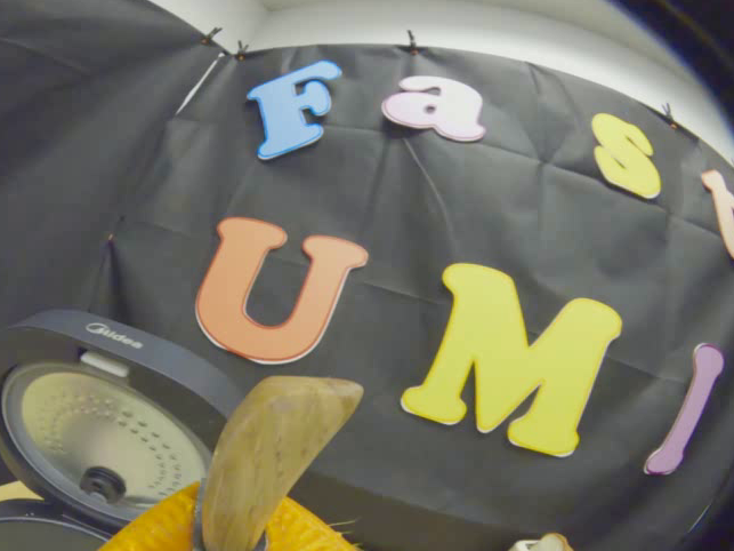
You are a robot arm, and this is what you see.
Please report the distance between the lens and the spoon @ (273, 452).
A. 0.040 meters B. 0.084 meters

B.

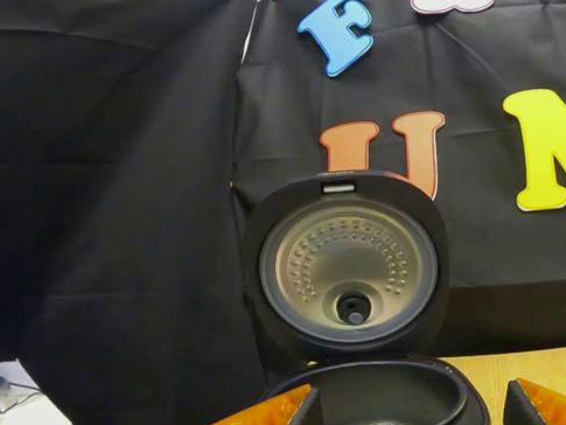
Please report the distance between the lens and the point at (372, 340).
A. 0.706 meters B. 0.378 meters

B.

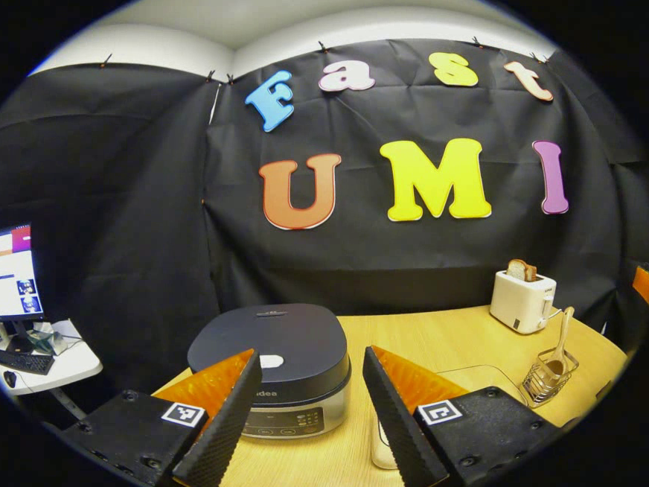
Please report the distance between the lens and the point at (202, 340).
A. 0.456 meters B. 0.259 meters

B.

